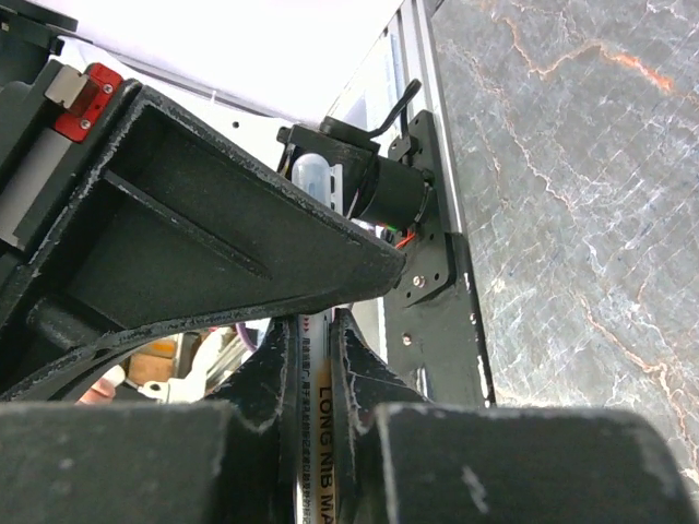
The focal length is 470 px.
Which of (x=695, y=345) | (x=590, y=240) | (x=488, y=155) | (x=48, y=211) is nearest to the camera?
(x=48, y=211)

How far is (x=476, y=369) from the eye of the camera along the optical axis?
350 mm

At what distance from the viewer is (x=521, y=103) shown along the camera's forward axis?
1.229 feet

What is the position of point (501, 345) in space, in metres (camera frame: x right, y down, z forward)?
(0.106, 0.058, 0.335)

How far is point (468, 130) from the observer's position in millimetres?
427

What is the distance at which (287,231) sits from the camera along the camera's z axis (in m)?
0.124

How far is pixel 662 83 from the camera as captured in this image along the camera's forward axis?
27.6 centimetres

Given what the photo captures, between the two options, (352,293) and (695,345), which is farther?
(695,345)

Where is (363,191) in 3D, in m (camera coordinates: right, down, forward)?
(0.011, -0.061, 0.412)

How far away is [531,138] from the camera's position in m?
0.356

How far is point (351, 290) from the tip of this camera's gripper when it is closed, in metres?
0.027

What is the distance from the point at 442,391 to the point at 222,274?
0.290 metres

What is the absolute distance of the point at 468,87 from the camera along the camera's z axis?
442 millimetres

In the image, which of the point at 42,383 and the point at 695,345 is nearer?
the point at 42,383

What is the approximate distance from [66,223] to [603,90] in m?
0.322

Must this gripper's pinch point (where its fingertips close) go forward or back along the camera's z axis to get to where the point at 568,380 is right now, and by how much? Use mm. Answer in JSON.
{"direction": "forward", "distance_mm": 134}

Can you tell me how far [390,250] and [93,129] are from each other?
0.261ft

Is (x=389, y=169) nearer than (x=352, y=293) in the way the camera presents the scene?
No

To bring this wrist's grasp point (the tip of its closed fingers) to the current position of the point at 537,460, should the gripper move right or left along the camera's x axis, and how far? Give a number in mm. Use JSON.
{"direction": "right", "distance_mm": 22}

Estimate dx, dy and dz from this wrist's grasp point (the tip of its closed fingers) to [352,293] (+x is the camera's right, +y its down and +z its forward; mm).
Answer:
(10, -9, -23)

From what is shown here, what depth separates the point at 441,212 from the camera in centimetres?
41.8

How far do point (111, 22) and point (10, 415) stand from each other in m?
0.714

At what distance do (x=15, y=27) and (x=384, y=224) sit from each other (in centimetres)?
32.4

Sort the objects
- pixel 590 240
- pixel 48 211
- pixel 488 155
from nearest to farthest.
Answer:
pixel 48 211
pixel 590 240
pixel 488 155

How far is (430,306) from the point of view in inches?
16.20

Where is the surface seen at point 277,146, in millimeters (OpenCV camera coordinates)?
(-56, -90, 366)

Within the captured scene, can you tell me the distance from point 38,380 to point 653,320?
0.271 m
